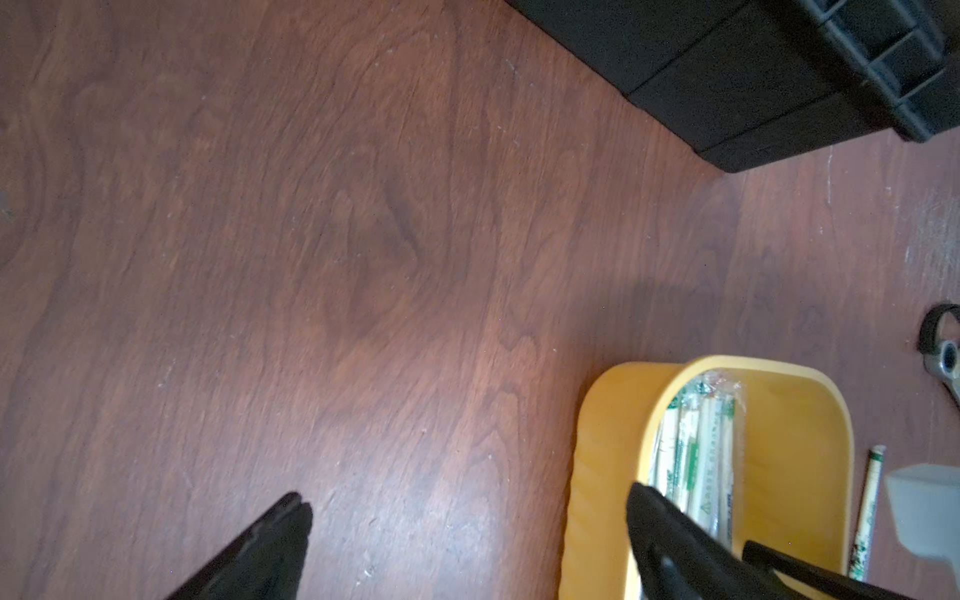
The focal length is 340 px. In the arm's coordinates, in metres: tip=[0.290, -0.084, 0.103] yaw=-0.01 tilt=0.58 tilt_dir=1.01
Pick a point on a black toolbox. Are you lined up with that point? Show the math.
Black toolbox: pixel (768, 80)
Where the gripper would land: (418, 408)
Error right in the picture ≈ 0.169 m
Error up in the picture ≈ 0.160 m
Picture right, in the arm's axes = (cos(yaw), sin(yaw)) = (cos(-0.01), sin(-0.01)) = (1.000, -0.010)
Picture up, in the arm's axes = (-sin(yaw), cos(yaw)) = (0.010, 1.000)
Move = error right × picture right + error up × picture up = 0.169 × (1.000, -0.010) + 0.160 × (0.010, 1.000) = (0.171, 0.158) m
Target = tip + move = (0.290, -0.084) + (0.171, 0.158) = (0.461, 0.074) m
Distance to move = √(0.171² + 0.158²) = 0.233 m
Lined up (within 0.02 m)? 0.233 ≥ 0.02, so no
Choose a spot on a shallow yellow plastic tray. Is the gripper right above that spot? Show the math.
Shallow yellow plastic tray: pixel (795, 478)
Where the gripper would land: (418, 408)
Error right in the picture ≈ 0.237 m
Error up in the picture ≈ -0.054 m
Picture right, in the arm's axes = (cos(yaw), sin(yaw)) = (cos(-0.01), sin(-0.01)) = (1.000, -0.010)
Picture up, in the arm's axes = (-sin(yaw), cos(yaw)) = (0.010, 1.000)
Move = error right × picture right + error up × picture up = 0.237 × (1.000, -0.010) + (-0.054) × (0.010, 1.000) = (0.236, -0.056) m
Target = tip + move = (0.290, -0.084) + (0.236, -0.056) = (0.526, -0.140) m
Distance to move = √(0.236² + (-0.056)²) = 0.243 m
Lined up (within 0.02 m)? 0.243 ≥ 0.02, so no
